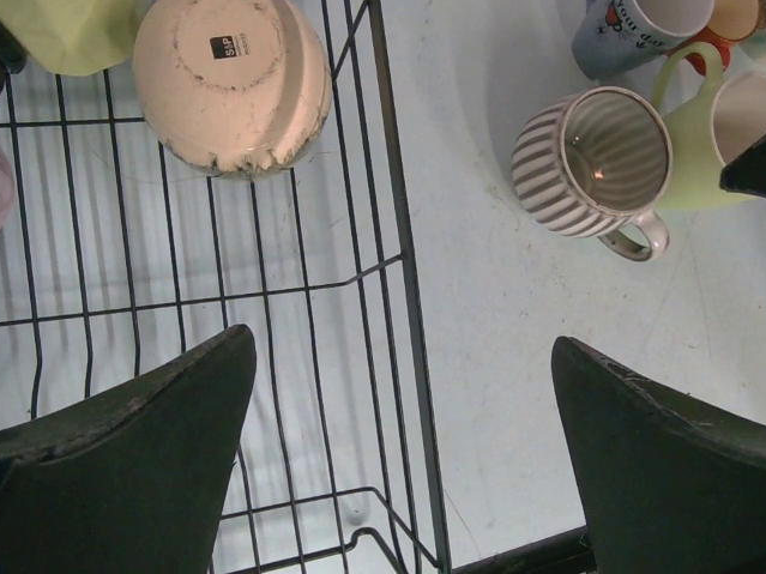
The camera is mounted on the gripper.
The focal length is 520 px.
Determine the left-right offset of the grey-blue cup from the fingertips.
0.155 m right
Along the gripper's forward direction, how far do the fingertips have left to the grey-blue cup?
~0.275 m
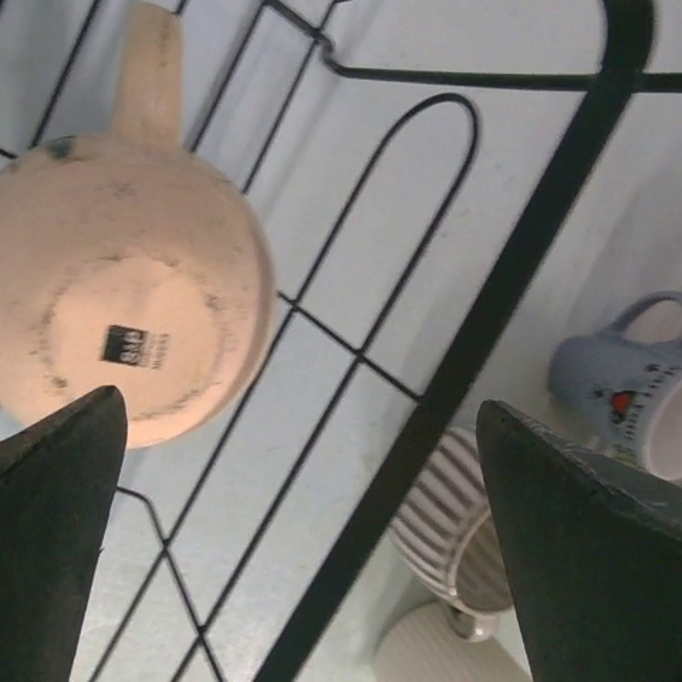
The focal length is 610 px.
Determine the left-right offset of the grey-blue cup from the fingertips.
0.185 m right
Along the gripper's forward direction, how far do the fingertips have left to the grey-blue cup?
~0.095 m
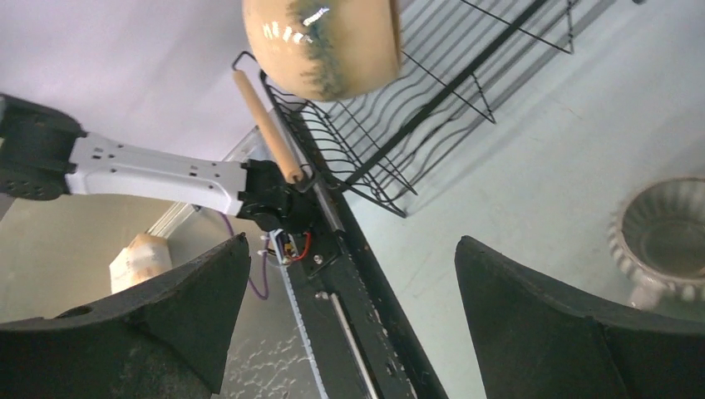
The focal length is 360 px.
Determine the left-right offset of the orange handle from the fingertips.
0.064 m left
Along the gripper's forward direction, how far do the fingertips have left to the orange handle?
~0.177 m
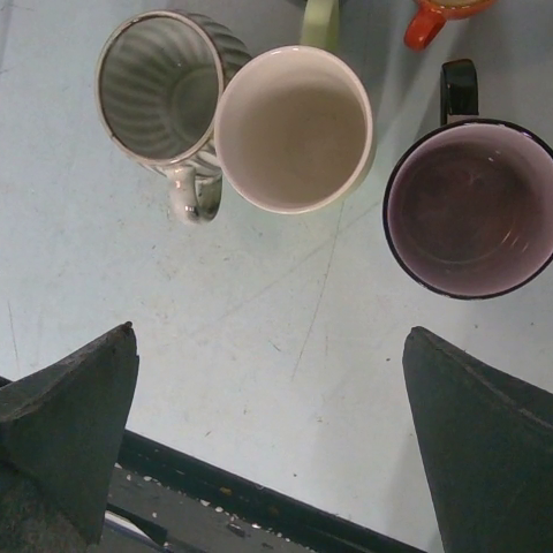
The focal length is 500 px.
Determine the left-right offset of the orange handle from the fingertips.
0.086 m right
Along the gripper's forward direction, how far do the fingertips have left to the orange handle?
~0.198 m
